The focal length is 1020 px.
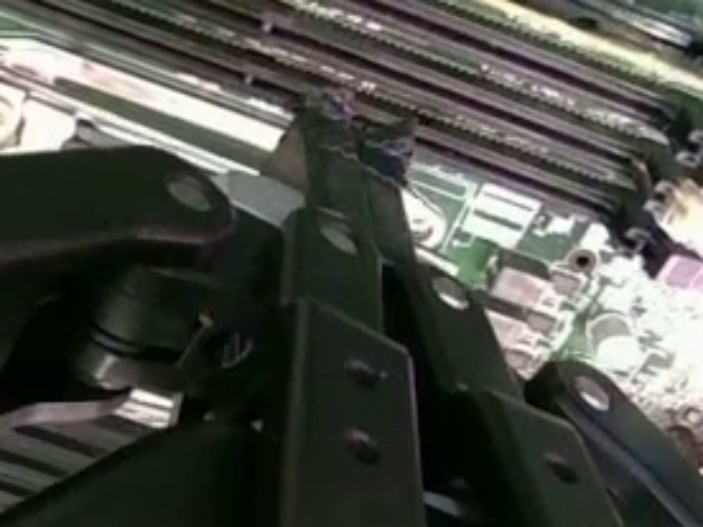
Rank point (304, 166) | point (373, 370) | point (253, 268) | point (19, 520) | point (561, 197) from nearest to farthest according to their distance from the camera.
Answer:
1. point (19, 520)
2. point (373, 370)
3. point (253, 268)
4. point (304, 166)
5. point (561, 197)

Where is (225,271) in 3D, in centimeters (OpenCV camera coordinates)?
(-1.4, 0.1, 11.1)

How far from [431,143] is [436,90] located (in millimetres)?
10

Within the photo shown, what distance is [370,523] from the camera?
0.244 ft

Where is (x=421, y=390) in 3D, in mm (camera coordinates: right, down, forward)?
(7, 13, 109)

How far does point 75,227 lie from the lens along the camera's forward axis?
0.095 metres

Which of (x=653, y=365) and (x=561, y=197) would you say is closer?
(x=561, y=197)

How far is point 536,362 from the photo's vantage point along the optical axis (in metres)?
0.213

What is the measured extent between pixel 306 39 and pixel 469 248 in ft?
0.174

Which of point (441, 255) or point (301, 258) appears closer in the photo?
point (301, 258)

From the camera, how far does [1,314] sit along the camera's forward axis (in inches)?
3.63

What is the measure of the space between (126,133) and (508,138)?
6.9 centimetres

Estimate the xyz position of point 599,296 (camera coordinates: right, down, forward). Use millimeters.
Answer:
(48, 6, 204)

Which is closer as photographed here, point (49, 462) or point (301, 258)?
point (301, 258)

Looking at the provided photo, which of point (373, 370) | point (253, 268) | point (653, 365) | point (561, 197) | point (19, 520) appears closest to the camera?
point (19, 520)

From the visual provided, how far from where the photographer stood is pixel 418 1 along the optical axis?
167 mm

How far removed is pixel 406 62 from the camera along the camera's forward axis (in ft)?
0.568

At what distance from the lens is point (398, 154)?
6.16 inches

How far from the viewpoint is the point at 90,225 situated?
96 millimetres

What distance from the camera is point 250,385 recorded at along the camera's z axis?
0.097 metres

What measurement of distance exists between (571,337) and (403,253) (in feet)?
0.293

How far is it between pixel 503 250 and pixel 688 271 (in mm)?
35

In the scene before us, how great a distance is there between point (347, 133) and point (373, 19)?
0.027m
